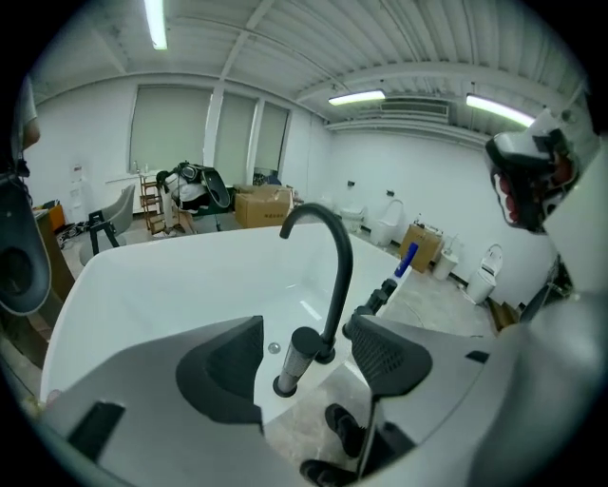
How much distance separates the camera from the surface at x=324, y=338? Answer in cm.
25.8 cm
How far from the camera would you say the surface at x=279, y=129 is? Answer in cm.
312.0 cm
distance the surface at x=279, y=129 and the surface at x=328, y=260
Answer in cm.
379.4 cm
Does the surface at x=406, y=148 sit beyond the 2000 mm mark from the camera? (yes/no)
Yes
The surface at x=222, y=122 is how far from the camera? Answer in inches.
90.7 in
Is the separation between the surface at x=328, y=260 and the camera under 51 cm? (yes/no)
No
